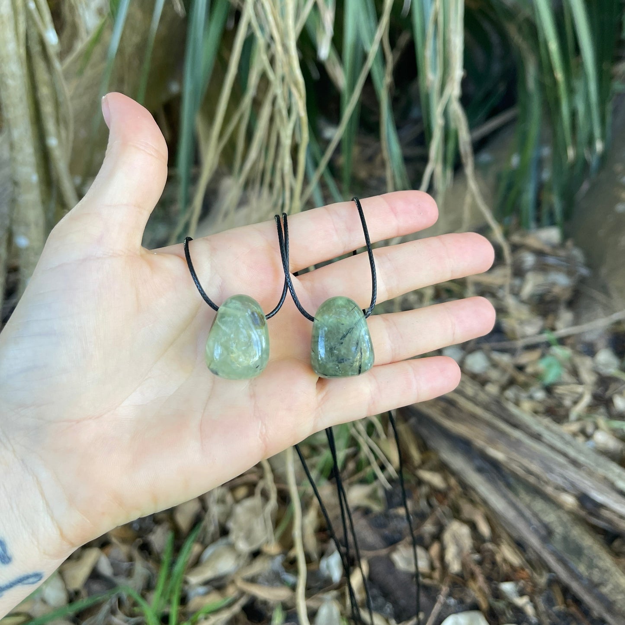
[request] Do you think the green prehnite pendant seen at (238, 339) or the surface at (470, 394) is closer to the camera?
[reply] the green prehnite pendant seen at (238, 339)
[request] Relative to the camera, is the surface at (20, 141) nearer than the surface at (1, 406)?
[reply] no
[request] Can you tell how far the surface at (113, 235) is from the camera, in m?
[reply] 0.296 metres
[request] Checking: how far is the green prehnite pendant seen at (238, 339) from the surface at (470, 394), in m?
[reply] 0.128 metres
